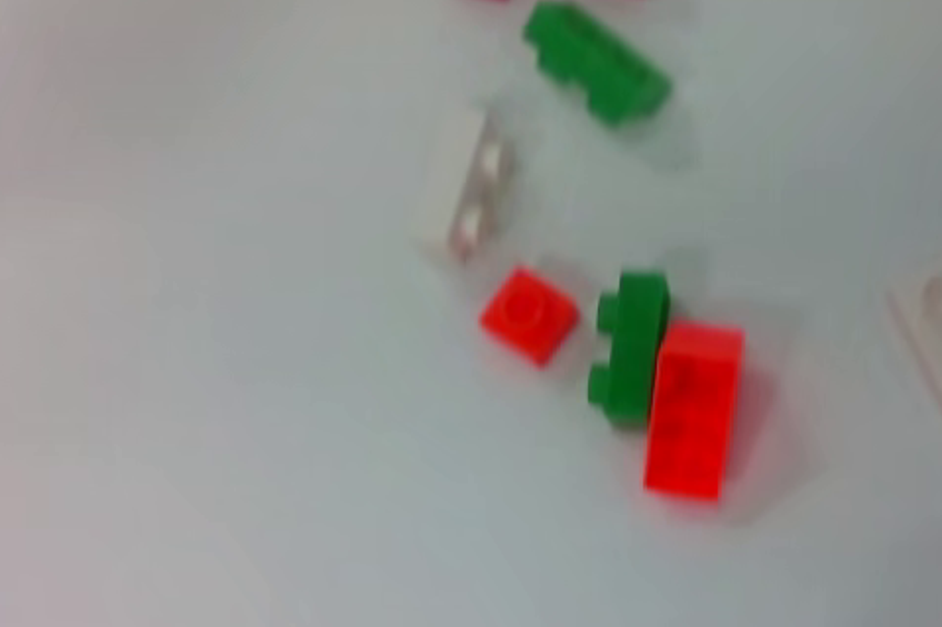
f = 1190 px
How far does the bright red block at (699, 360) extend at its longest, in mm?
35mm
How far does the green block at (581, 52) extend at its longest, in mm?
34mm
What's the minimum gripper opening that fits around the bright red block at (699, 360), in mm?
16mm
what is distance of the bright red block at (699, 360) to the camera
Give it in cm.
23.5cm
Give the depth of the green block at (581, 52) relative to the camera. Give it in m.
0.262m
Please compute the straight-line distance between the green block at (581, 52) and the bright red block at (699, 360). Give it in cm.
7.7cm
